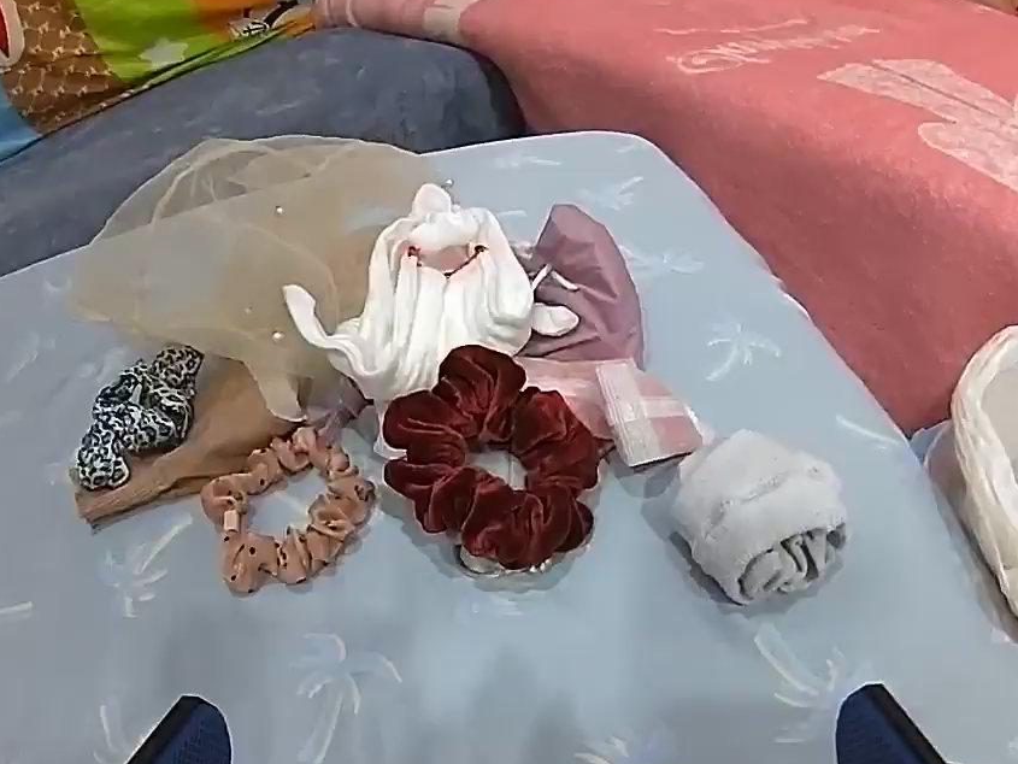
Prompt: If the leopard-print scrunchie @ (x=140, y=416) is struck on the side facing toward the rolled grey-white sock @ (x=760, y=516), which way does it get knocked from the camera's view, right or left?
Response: Left.

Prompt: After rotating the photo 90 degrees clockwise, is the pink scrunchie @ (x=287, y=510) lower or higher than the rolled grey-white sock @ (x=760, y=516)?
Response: Higher.

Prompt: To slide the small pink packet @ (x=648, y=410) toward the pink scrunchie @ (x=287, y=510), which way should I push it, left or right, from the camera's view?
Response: Left.

